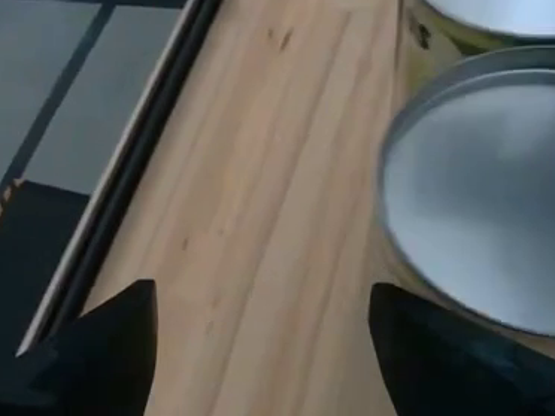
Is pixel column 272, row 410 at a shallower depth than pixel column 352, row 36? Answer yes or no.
yes
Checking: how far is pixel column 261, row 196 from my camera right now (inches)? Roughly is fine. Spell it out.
fifteen inches
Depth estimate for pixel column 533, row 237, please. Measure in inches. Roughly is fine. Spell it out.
four inches
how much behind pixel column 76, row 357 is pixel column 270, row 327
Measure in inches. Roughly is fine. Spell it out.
eleven inches
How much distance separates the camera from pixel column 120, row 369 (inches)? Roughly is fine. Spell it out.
three inches
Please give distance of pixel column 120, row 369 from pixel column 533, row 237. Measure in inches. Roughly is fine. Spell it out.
three inches
